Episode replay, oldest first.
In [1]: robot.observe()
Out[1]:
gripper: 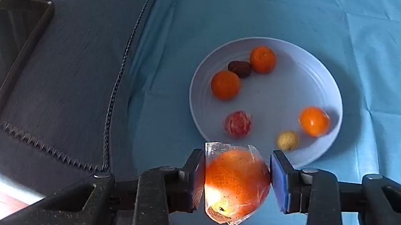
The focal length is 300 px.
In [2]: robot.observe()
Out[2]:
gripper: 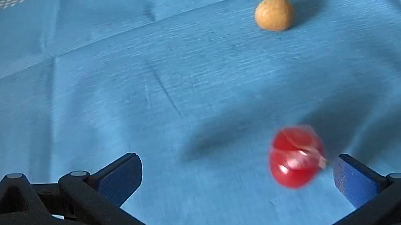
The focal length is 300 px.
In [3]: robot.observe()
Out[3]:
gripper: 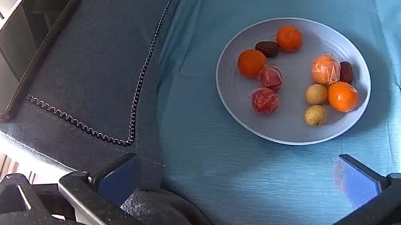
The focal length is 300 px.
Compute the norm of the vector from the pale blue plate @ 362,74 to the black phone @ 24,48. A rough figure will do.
40 centimeters.
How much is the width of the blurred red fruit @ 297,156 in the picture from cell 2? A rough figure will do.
3 centimeters.
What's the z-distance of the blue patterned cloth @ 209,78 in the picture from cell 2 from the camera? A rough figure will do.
20 centimeters.
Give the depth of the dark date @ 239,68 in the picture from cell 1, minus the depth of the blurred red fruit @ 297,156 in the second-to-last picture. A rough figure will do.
26 centimeters.
